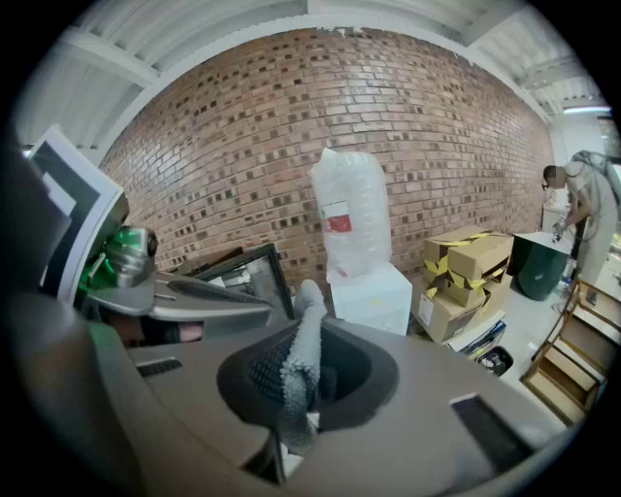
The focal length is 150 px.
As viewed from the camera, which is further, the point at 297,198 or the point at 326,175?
the point at 297,198

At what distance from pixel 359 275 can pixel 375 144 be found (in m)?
0.679

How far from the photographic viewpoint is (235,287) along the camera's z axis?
0.556 meters

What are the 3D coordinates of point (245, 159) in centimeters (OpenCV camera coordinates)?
(-35.5, -45.8, 66.9)

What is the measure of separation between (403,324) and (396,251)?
1.469 ft

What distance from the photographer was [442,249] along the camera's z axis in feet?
1.657

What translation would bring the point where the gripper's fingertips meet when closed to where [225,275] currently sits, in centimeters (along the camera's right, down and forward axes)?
(-33.1, 5.9, 41.1)

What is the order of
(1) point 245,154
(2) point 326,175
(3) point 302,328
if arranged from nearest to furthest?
(3) point 302,328, (2) point 326,175, (1) point 245,154

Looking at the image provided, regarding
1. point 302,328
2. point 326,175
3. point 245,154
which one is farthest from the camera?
point 245,154

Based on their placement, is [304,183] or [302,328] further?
[304,183]

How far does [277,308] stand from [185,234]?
761 millimetres

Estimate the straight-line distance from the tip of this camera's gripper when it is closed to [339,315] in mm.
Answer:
435

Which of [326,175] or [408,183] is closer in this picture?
[326,175]

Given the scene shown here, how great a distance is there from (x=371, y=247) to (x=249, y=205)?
63.7 cm

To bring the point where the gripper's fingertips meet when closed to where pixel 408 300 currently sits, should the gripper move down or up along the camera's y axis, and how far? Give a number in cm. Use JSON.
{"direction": "down", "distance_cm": 15.0}

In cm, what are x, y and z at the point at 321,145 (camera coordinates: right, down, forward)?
(4.7, -51.2, 65.5)

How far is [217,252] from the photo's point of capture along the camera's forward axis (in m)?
0.759

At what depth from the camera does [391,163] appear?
0.677m

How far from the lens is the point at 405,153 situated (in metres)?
0.658

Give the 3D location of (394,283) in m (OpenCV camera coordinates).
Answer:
(0.294, 0.134, 0.476)

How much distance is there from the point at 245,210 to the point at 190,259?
546 mm

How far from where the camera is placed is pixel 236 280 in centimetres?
55.7

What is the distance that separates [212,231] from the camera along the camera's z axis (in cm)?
77.7

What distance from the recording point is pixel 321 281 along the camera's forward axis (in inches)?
34.40

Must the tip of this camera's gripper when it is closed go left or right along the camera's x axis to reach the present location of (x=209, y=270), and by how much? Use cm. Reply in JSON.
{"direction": "left", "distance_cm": 37.5}

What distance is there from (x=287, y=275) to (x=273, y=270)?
200mm

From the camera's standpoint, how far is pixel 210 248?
0.806 m
